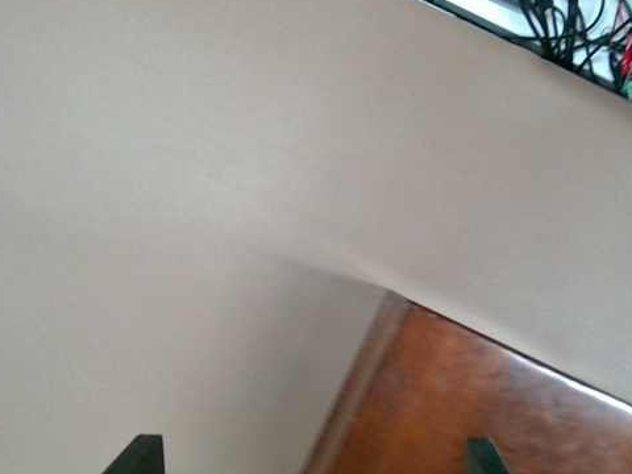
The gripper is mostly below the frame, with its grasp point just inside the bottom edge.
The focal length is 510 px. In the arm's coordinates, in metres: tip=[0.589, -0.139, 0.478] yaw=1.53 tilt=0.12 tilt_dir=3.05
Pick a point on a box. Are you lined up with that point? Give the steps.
Box: at (427, 443)
Where the gripper would land: (336, 331)
Error right in the picture ≈ 0.079 m
Error up in the picture ≈ -0.078 m
Picture right, in the arm's axes = (cos(yaw), sin(yaw)) = (cos(1.53), sin(1.53)) = (0.041, 0.999)
Picture up, in the arm's axes = (-sin(yaw), cos(yaw)) = (-0.999, 0.041)
Move = error right · picture right + error up · picture up = 0.079 · (0.041, 0.999) + (-0.078) · (-0.999, 0.041) = (0.081, 0.076) m
Target = tip + move = (0.589, -0.139) + (0.081, 0.076) = (0.670, -0.063) m
Distance to move = √(0.081² + 0.076²) = 0.111 m
Lined up (within 0.02 m)? 0.111 ≥ 0.02, so no
